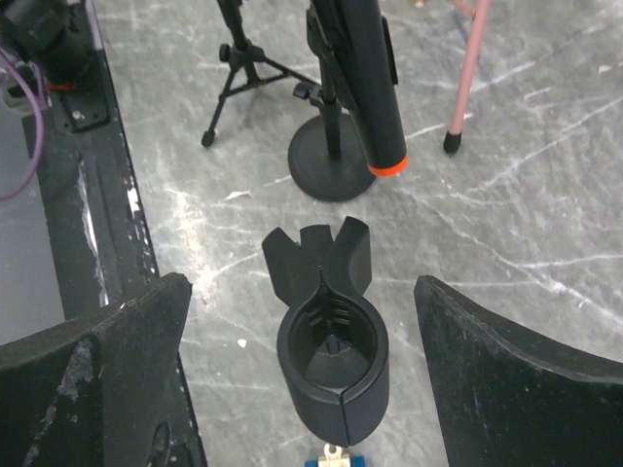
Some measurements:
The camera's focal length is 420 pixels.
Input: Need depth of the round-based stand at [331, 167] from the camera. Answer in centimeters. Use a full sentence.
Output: The camera sees the round-based stand at [331, 167] at a depth of 50.7 centimeters.
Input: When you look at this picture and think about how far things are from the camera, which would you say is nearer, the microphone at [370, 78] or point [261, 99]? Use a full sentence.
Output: Of the microphone at [370, 78] and point [261, 99], the shallower in depth is the microphone at [370, 78].
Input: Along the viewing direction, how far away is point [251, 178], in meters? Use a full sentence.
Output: From the viewpoint of this photo, point [251, 178] is 0.529 meters away.
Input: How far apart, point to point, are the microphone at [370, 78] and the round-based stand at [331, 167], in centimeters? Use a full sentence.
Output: Going straight from the microphone at [370, 78] to the round-based stand at [331, 167] covers 24.7 centimeters.
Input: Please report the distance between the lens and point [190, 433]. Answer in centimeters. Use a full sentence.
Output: The distance from the camera to point [190, 433] is 46.3 centimeters.
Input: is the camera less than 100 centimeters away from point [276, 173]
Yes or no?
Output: yes
